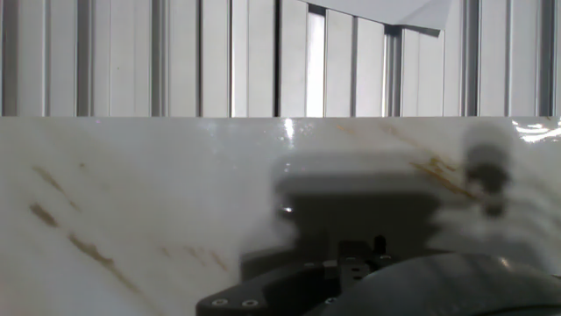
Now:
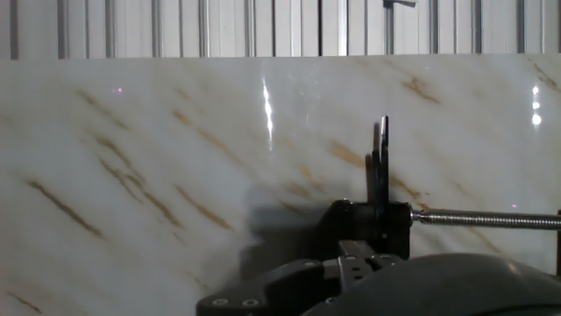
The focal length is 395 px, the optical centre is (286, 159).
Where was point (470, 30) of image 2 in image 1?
[533, 73]
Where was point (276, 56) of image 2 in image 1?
[203, 116]
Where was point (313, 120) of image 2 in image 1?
[263, 223]
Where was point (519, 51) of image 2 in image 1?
out of view
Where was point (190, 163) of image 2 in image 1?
[60, 291]
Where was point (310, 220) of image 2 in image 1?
out of view
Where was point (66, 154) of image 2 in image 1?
out of view
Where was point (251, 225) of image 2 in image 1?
out of view
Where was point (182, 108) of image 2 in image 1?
[48, 201]
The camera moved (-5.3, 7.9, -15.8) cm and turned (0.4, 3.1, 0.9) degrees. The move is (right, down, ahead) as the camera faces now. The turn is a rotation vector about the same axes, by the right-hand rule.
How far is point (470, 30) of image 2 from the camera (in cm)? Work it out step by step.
Same point in image 1: (533, 73)
Lens distortion: small
Without the rotation = (533, 73) rotated by (-0.4, -3.1, -0.9) degrees = (503, 75)
Shift in y = 75 - 30 = 45 px
Pixels from centre = 75 - 159 = -84 px
Depth = (focal length × move down - pixels from centre × move ahead) / shift = (395 × 7.9 - (-84) × (-15.8)) / 45 = (3120.5 - 1327.2) / 45 = 1793.3 / 45 = 39.9 cm
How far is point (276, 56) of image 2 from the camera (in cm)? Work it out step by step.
Same point in image 1: (203, 116)
Lens distortion: small
Without the rotation = (203, 116) rotated by (-0.4, -3.1, -0.9) degrees = (180, 120)
Shift in x = 180 - 276 = -96 px
Pixels from centre = 180 - 286 = -106 px
Depth = (focal length × move right - pixels from centre × move ahead) / shift = (395 × (-5.3) - (-106) × (-15.8)) / (-96) = (-2093.5 - 1674.8) / (-96) = -3768.3 / (-96) = 39.3 cm
